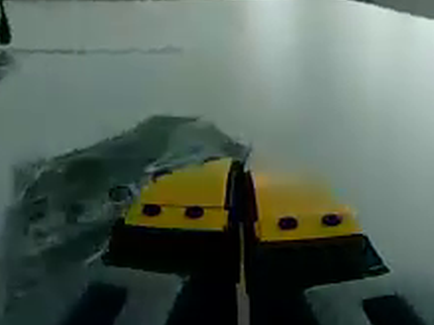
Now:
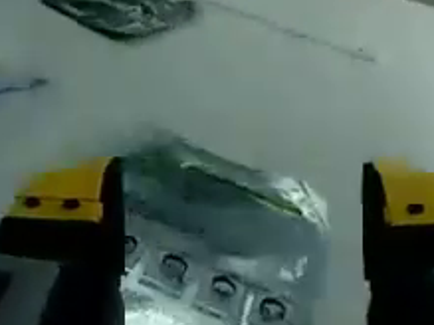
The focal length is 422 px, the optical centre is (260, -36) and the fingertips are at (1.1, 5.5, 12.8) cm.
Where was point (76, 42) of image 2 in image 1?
out of view
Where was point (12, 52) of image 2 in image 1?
out of view
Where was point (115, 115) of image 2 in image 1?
out of view
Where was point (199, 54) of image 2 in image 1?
[31, 93]
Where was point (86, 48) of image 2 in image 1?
out of view
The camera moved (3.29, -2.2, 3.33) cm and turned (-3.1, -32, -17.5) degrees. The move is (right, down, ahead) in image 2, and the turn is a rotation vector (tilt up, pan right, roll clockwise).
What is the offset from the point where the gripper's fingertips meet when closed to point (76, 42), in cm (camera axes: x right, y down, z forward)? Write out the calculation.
Match in image 1: out of view, so can't triangulate
Depth by eye ≈ 31.9 cm
Right of the camera ≈ -15.2 cm
Down from the camera ≈ 6.4 cm
From the fingertips = (right, down, depth) - fingertips = (-15.2, 6.4, 31.9) - (1.1, 5.5, 12.8) = (-16.3, 0.9, 19.1) cm
Between the fingers? no
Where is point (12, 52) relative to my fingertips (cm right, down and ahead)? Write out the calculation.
Match in image 1: out of view, so can't triangulate
Depth by eye ≈ 26.2 cm
Right of the camera ≈ -17.9 cm
Down from the camera ≈ 6.4 cm
From the fingertips = (right, down, depth) - fingertips = (-17.9, 6.4, 26.2) - (1.1, 5.5, 12.8) = (-19.0, 0.9, 13.4) cm
Between the fingers? no
